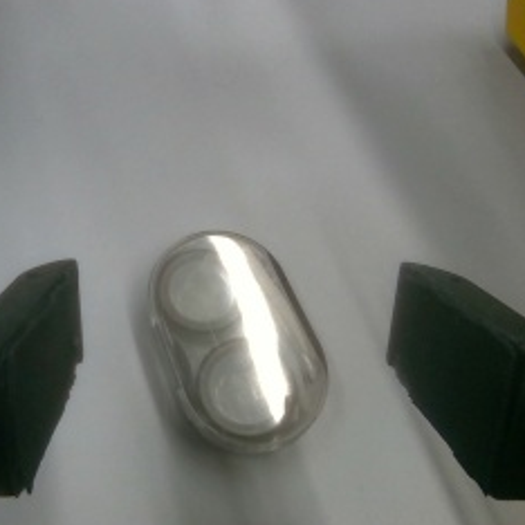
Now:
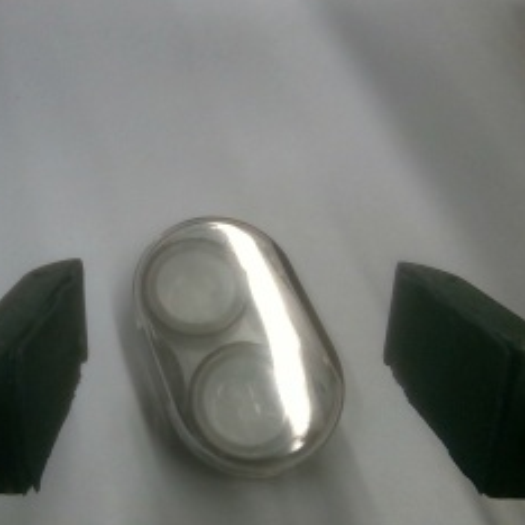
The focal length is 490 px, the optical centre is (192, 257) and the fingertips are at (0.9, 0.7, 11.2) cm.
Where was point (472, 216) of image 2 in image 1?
[443, 232]
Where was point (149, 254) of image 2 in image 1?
[162, 261]
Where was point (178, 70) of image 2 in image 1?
[184, 96]
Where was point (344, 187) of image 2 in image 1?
[331, 205]
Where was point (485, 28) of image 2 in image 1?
[458, 65]
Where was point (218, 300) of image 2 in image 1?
[221, 302]
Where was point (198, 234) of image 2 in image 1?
[204, 245]
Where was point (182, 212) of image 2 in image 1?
[189, 224]
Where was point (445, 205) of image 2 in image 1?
[420, 222]
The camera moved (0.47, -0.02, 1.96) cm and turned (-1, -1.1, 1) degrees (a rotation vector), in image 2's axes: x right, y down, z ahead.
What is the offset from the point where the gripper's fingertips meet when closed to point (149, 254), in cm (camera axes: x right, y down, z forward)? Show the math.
Same point in image 1: (162, 261)
Lens distortion: small
Without the rotation = (162, 261) rotated by (1, 1.1, -1) degrees = (171, 253)
Parallax in x = 171 − 149 = 22 px
Pixels from centre = 171 − 192 = -21 px
Depth = (focal length × move right − pixels from centre × move ahead) / parallax = (490 × 0.47 − (-21) × 1.96) / 22 = (230.3 − (-41.16)) / 22 = 271.46 / 22 = 12.3 cm
Right of the camera = (x − centre x) × depth / focal length = (149 − 192) × 12.3 / 490 = -1.1 cm
Down from the camera = (y − centre y) × depth / focal length = (254 − 257) × 12.3 / 490 = -0.1 cm
Offset = (right, down, depth) − fingertips = (-1.1, -0.1, 12.3) − (0.9, 0.7, 11.2) = (-2.0, -0.8, 1.1) cm
Between the fingers? maybe
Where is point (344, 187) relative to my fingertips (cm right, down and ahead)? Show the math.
Same point in image 1: (331, 205)
Lens distortion: small
Without the rotation = (331, 205) rotated by (1, 1.1, -1) degrees = (341, 193)
Parallax in y = 193 − 187 = 6 px, too small to triangulate
Depth by eye ≈ 15.6 cm
Right of the camera = (x − centre x) × depth / focal length = (344 − 192) × 15.6 / 490 = 4.8 cm
Down from the camera = (y − centre y) × depth / focal length = (187 − 257) × 15.6 / 490 = -2.2 cm
Offset = (right, down, depth) − fingertips = (4.8, -2.2, 15.6) − (0.9, 0.7, 11.2) = (3.9, -2.9, 4.4) cm
Between the fingers? no
